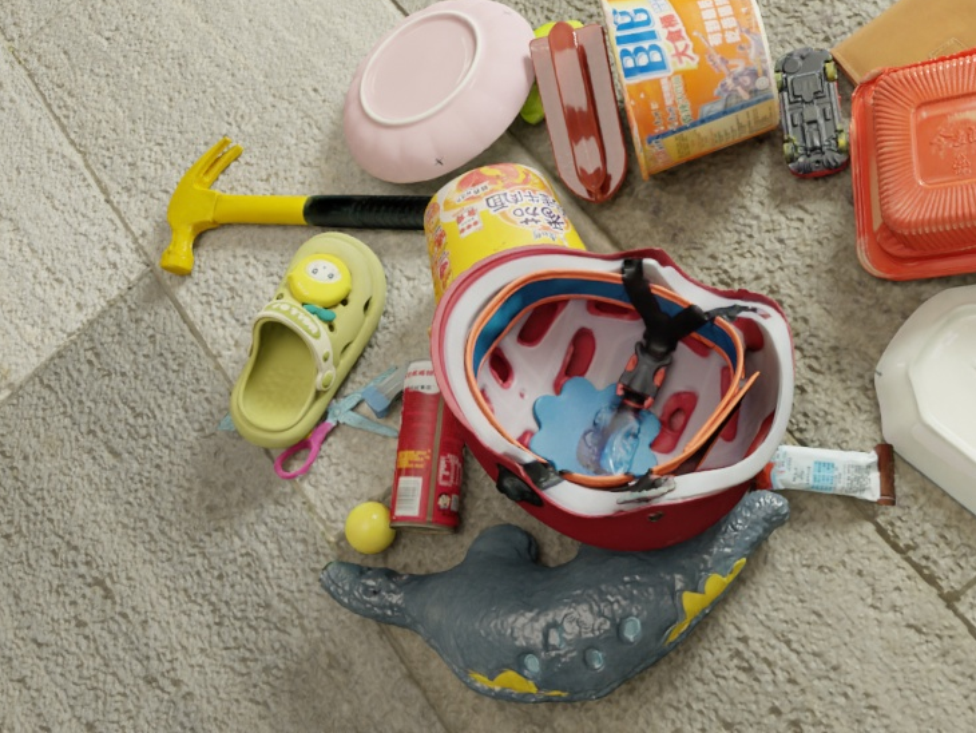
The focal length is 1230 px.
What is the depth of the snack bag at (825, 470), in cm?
87.2
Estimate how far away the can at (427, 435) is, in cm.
96.6
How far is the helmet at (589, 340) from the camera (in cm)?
84.3
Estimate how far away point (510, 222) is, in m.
0.902
